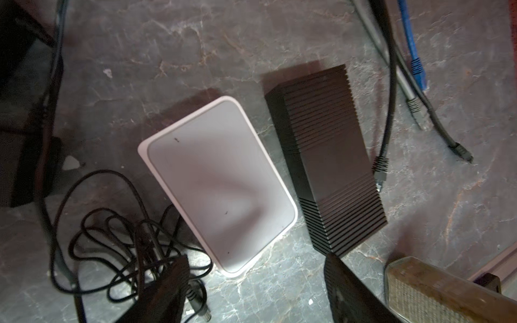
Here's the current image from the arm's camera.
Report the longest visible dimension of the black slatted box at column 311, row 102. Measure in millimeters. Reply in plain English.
Somewhere around 138 millimeters.
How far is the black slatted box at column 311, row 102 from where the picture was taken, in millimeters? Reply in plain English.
Looks like 142 millimeters.
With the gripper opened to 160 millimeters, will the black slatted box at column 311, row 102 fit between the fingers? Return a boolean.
True
